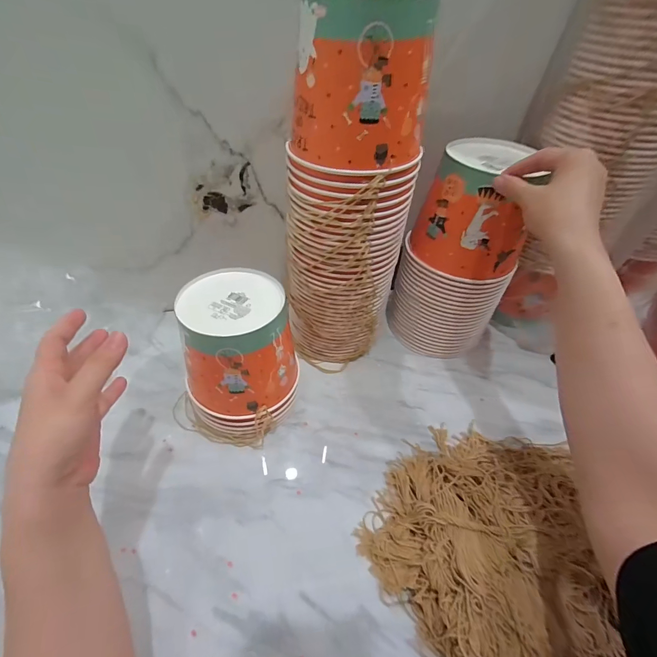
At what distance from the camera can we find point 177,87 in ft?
1.466

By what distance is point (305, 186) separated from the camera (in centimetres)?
42.1

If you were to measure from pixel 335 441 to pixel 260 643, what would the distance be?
233mm

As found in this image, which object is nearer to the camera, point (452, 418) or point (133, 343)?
point (452, 418)

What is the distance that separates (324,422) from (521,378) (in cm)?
33.3

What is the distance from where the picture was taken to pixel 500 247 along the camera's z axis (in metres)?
0.487

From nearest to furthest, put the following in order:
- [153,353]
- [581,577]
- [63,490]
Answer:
[63,490] < [581,577] < [153,353]

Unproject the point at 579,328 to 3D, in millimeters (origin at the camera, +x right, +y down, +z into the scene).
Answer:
(225, 1, 337)

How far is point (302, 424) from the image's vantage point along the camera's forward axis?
50.1 cm

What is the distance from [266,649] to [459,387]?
42.8 centimetres

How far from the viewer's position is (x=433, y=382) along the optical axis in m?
0.578

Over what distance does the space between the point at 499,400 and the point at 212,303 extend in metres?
0.444

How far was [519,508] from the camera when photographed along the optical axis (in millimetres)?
392

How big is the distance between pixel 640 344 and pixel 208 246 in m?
0.556

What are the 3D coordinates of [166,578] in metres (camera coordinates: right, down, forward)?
(-0.178, 0.273, 0.356)

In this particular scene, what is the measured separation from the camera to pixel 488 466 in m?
0.435

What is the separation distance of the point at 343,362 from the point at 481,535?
0.302 metres

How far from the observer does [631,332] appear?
0.312 metres

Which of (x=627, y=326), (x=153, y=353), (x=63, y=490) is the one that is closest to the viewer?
(x=63, y=490)

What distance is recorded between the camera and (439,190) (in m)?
0.491

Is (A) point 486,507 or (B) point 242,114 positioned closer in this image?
(A) point 486,507

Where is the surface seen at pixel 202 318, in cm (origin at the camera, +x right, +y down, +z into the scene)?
(-14.8, -1.0, 40.3)

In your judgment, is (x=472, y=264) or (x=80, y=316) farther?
(x=472, y=264)
